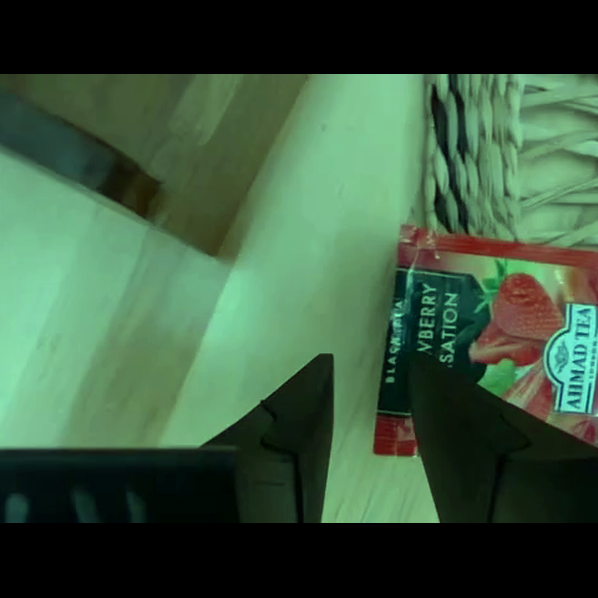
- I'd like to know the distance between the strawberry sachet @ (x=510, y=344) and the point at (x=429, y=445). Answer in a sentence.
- I'd say 0.043 metres.
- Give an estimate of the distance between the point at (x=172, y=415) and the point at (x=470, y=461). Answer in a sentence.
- That's roughly 0.082 metres.
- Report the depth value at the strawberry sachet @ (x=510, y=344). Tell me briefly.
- Roughly 0.108 metres.
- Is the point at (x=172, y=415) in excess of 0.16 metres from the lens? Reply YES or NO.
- NO
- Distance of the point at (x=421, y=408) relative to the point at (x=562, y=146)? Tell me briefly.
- approx 0.094 metres
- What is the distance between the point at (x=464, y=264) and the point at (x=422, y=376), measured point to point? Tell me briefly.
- Just about 0.039 metres.
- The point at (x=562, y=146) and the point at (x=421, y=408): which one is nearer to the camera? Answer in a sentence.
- It's the point at (x=421, y=408).
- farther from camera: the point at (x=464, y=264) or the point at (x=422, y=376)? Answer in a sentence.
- The point at (x=464, y=264) sits farther back.
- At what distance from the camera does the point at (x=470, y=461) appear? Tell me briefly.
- About 0.065 metres from the camera.
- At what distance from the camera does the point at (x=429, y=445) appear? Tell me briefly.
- Approximately 0.086 metres.
